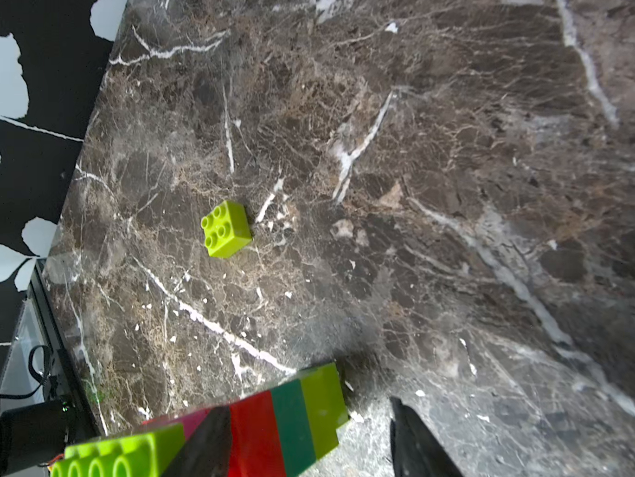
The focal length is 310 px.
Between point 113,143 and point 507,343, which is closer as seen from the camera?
point 507,343

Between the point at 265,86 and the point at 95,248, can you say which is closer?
the point at 265,86

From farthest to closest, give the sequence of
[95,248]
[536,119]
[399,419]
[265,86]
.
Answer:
[95,248] → [265,86] → [536,119] → [399,419]

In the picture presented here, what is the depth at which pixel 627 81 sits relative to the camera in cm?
13.5

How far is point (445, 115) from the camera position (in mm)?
175

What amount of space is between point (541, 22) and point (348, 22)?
117 millimetres

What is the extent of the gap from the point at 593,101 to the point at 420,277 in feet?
0.34

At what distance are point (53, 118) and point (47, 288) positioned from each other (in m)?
0.26

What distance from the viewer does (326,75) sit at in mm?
225

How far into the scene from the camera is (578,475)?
5.07 inches

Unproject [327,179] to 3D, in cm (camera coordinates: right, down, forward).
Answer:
(0.6, -3.7, 21.4)

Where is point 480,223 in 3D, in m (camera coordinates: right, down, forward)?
(0.081, -0.007, 0.159)

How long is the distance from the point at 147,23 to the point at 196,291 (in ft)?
1.14

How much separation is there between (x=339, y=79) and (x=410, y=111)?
6.1cm

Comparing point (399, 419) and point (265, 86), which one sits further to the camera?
point (265, 86)

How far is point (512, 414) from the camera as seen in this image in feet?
0.47

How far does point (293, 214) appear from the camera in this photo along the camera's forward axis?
0.744 ft

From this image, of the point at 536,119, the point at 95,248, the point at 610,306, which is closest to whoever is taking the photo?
the point at 610,306

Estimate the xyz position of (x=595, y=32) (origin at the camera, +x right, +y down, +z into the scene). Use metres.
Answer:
(0.123, -0.085, 0.143)

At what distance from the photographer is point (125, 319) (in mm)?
346

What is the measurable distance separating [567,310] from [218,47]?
33.4 centimetres

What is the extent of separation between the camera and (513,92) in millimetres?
158

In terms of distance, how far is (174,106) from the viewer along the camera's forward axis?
339mm
